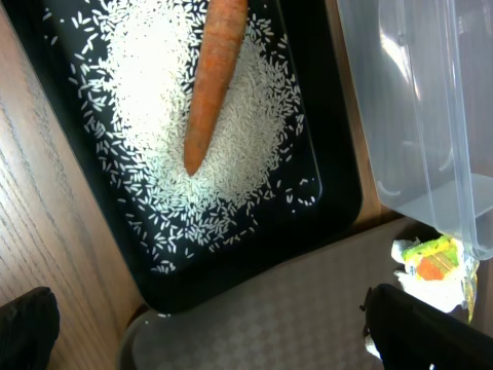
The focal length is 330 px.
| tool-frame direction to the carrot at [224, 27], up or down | Up |
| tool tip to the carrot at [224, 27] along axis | 16.7 centimetres |
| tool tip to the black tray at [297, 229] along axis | 17.7 centimetres |
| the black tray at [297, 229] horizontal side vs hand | Right |
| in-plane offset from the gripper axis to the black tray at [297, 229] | Right: 7.7 centimetres, then down: 9.2 centimetres |
